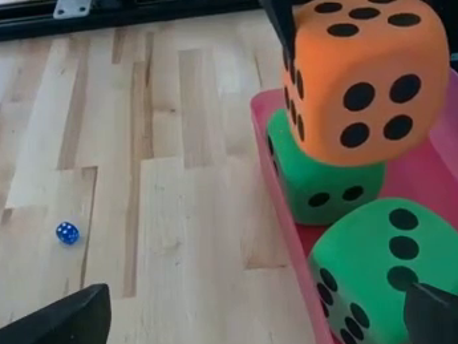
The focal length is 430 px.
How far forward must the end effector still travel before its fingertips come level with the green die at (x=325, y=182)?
approx. 8.5 inches
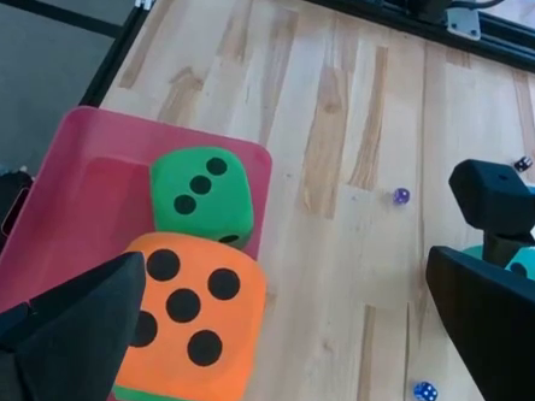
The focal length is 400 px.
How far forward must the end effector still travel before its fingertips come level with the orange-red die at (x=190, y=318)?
approx. 2.6 inches
